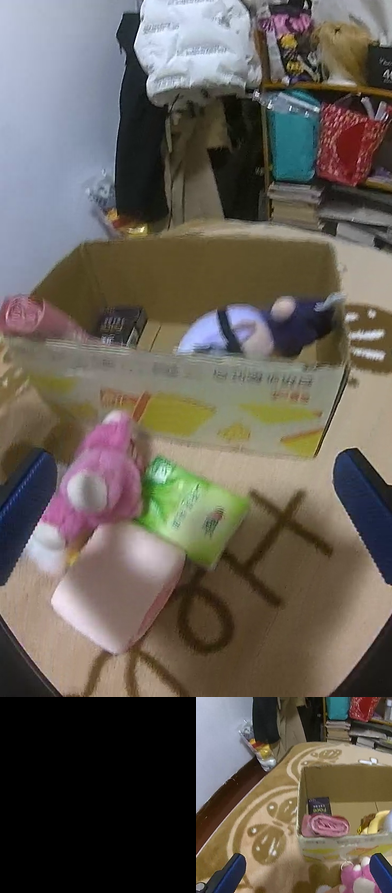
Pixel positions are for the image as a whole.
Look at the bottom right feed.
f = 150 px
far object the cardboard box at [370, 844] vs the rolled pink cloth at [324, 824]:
the cardboard box
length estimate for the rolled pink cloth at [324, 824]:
2 inches
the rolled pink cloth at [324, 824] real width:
1 inch
